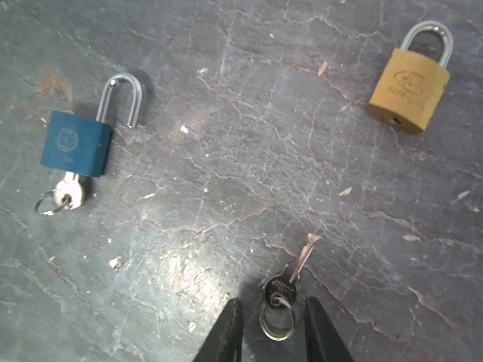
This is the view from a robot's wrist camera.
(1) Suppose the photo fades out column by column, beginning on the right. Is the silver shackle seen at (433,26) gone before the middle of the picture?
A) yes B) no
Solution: A
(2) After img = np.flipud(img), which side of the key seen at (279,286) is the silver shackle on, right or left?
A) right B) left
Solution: A
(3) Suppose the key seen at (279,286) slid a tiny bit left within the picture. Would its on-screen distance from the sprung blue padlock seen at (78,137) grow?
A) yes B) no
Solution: B
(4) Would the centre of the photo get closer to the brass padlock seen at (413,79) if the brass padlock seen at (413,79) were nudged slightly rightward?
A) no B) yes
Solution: A
